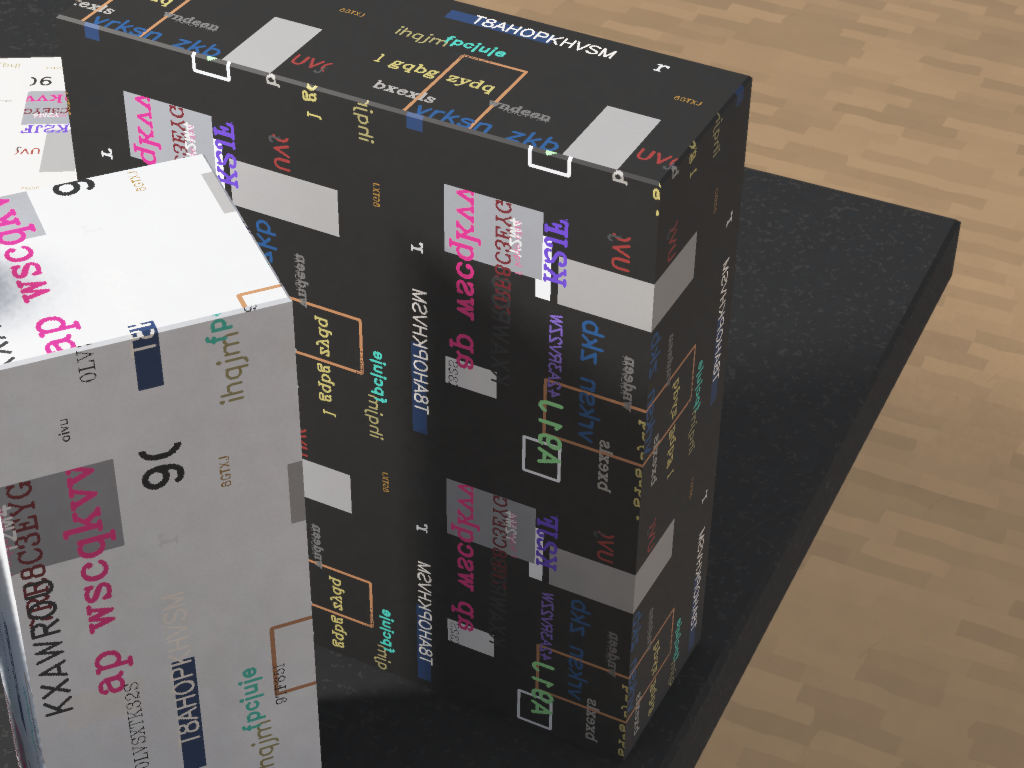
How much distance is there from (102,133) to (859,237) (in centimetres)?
36.2

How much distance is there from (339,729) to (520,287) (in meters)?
0.167

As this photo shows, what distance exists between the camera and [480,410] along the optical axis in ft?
1.877

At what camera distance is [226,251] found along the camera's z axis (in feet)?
1.603

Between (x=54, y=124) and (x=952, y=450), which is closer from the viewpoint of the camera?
(x=54, y=124)

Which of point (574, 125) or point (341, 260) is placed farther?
point (341, 260)

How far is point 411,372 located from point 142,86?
0.103 m

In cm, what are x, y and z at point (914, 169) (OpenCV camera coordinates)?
(38.8, -20.7, 206.8)

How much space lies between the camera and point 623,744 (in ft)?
2.038

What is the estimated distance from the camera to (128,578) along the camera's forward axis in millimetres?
503

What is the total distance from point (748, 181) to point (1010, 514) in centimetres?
87.1

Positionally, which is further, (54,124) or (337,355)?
(54,124)

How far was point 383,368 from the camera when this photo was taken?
58.0cm

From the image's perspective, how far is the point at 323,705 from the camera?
643 mm

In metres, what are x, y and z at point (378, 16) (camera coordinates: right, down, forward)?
(-0.035, -0.097, 0.565)

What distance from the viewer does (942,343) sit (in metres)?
1.848

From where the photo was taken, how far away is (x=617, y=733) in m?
0.620

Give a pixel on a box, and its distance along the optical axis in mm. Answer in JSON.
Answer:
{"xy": [469, 319], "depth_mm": 555}
